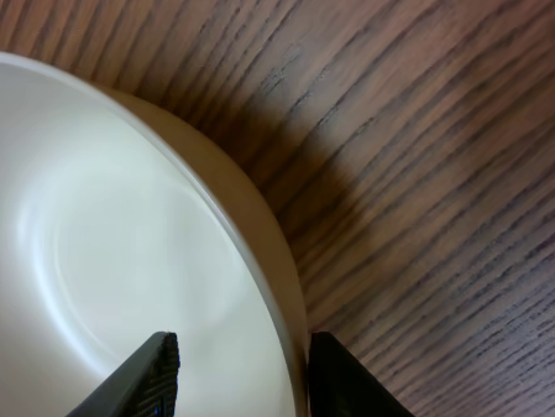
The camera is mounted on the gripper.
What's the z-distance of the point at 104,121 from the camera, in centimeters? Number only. 13.8
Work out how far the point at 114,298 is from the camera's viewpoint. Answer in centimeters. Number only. 16.9
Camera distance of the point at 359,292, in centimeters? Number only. 14.4
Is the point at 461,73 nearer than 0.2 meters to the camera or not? Yes
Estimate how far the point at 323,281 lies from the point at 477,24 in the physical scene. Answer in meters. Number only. 0.091
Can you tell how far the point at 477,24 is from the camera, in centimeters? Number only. 11.6
